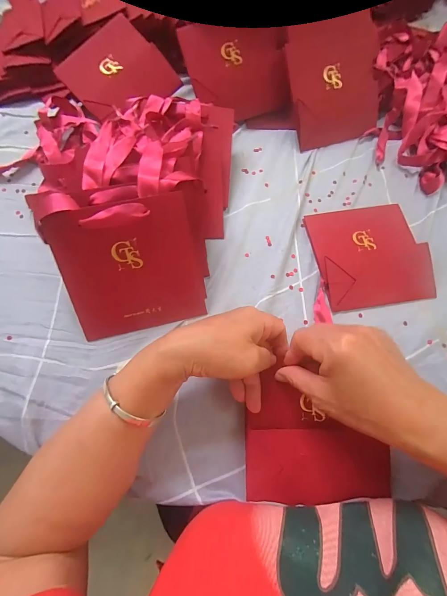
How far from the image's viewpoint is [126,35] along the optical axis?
1.364ft

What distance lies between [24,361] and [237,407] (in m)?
0.24

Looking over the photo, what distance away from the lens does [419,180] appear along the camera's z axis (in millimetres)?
405

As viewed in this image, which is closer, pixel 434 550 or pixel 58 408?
pixel 434 550

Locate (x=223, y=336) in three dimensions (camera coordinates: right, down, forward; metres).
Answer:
(0.000, 0.031, 0.212)

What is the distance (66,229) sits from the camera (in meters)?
0.25

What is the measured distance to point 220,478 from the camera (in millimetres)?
258

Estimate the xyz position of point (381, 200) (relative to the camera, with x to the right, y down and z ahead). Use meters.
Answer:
(0.233, -0.145, 0.390)

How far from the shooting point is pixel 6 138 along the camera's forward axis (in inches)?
16.40

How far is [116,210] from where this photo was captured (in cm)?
24.6

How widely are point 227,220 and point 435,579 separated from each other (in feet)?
1.22

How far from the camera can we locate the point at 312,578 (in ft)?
0.59

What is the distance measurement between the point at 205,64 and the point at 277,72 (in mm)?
114

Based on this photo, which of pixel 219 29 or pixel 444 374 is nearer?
pixel 444 374

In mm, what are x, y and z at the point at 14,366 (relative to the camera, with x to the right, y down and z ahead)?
(-227, 74, 287)

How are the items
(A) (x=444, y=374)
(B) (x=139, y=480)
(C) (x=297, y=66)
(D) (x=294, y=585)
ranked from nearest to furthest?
(D) (x=294, y=585)
(B) (x=139, y=480)
(A) (x=444, y=374)
(C) (x=297, y=66)

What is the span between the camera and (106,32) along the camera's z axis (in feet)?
1.38

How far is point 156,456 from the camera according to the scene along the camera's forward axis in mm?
263

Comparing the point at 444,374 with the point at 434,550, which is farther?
the point at 444,374

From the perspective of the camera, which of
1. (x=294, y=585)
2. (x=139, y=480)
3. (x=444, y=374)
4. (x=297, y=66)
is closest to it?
(x=294, y=585)

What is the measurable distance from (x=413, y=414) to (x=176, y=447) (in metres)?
0.21

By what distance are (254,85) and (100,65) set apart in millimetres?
243

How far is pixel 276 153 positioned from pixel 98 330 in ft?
1.20
